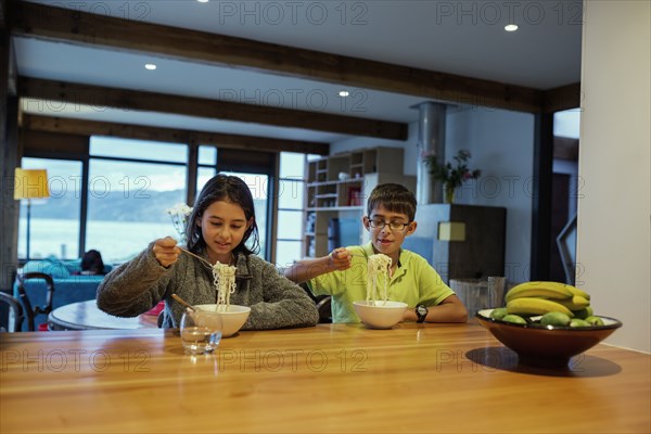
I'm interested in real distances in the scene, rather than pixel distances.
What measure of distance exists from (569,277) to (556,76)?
1799mm

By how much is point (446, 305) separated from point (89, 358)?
3.70 feet

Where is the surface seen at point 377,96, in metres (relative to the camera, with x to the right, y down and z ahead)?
(0.56, -1.32, 6.12)

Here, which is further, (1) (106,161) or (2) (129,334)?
(1) (106,161)

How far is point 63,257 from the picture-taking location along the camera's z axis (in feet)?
27.1

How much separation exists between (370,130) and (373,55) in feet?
8.73

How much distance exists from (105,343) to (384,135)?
6.48 m

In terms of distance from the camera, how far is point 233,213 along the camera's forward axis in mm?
1639

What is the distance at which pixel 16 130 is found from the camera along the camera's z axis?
6.06 m

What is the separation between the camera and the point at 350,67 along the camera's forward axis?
15.7 feet

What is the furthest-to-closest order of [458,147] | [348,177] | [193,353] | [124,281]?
[348,177]
[458,147]
[124,281]
[193,353]

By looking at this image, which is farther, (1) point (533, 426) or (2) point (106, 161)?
(2) point (106, 161)

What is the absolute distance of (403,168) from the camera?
25.0 ft

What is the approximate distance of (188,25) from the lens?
4129 mm

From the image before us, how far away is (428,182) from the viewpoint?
6004 millimetres

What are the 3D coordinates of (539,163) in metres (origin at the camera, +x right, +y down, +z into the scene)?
(2.08, -0.52, 5.45)

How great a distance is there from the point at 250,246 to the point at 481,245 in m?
4.27

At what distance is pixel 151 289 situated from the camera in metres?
1.50

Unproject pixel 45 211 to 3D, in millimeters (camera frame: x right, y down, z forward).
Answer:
(-4105, -87, 8234)

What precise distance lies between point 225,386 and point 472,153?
5824mm

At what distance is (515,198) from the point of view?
582 cm

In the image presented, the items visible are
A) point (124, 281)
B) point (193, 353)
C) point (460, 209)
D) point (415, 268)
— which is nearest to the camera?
point (193, 353)

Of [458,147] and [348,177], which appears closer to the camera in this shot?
[458,147]
